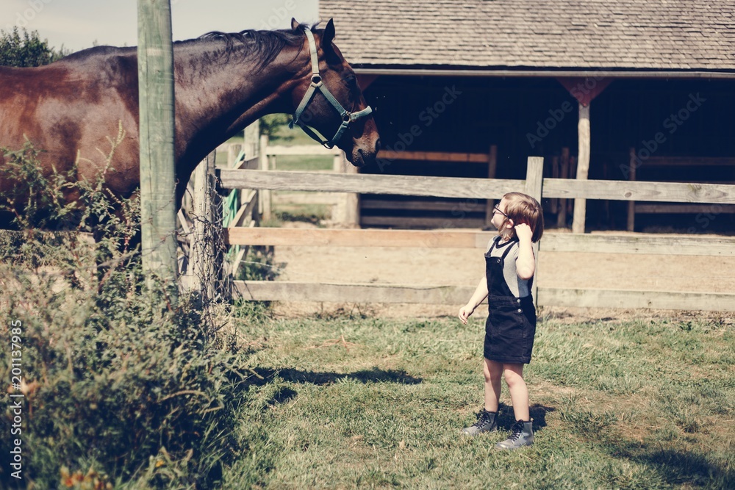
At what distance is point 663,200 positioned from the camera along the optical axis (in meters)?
5.79

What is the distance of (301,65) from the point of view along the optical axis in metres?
4.19

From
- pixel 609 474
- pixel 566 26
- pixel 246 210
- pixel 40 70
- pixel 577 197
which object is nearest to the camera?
pixel 609 474

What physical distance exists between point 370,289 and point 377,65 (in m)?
6.33

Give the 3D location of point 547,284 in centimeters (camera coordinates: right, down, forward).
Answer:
(220, 49, 761)

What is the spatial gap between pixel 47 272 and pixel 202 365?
2.67 feet

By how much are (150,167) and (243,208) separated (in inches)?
193

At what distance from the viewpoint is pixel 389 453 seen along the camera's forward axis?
340cm

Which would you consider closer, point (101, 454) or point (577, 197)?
point (101, 454)

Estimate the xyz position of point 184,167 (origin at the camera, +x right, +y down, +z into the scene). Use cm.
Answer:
(-121, -51, 411)

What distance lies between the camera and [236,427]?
134 inches

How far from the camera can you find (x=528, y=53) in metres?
11.1

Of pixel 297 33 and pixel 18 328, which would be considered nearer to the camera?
pixel 18 328

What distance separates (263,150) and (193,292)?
910cm

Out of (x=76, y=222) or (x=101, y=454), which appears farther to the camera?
(x=76, y=222)

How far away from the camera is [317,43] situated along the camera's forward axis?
4180 millimetres

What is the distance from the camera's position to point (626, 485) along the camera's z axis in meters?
3.11

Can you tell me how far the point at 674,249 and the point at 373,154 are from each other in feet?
10.4

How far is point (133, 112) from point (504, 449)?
3.00 meters

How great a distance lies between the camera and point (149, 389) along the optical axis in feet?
8.77

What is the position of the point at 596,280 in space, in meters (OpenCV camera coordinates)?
(2.97, 0.47, 8.06)

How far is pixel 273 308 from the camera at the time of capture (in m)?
6.19

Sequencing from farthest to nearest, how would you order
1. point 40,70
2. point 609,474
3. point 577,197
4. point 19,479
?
point 577,197, point 40,70, point 609,474, point 19,479
